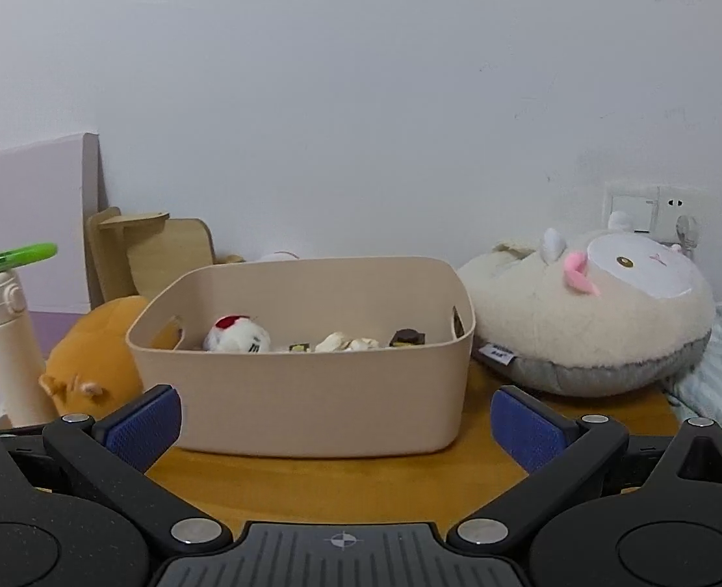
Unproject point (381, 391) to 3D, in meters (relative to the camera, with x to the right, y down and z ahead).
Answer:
(0.016, 0.073, 0.357)

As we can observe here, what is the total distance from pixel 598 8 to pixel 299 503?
68.0 cm

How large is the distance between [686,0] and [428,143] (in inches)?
18.02

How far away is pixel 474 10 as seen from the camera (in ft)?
1.80

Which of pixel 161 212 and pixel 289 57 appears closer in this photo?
pixel 289 57

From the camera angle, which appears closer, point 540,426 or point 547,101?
point 540,426

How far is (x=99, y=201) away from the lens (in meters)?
0.72

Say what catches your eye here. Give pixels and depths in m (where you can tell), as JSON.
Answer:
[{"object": "beige plastic bin", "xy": [306, 401], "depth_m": 0.362}, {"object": "large cream plush", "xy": [592, 316], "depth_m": 0.387}, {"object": "red cap", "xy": [229, 322], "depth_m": 0.438}, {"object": "pale small toy", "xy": [345, 344]}, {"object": "cream bottle", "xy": [7, 342], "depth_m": 0.375}, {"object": "round wooden table", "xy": [338, 485], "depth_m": 0.372}]

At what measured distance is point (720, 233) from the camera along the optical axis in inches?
23.65

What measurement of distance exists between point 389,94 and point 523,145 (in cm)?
19.3

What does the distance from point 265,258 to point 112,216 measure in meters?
0.27

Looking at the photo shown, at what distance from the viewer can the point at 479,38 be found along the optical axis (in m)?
0.56

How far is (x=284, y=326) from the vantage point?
55.1 centimetres

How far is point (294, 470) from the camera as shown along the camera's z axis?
39.1 centimetres

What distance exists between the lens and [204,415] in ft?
1.24

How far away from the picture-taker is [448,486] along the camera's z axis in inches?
14.37

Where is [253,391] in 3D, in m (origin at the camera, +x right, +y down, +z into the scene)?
(-0.082, 0.075, 0.360)

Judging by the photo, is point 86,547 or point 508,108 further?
point 508,108
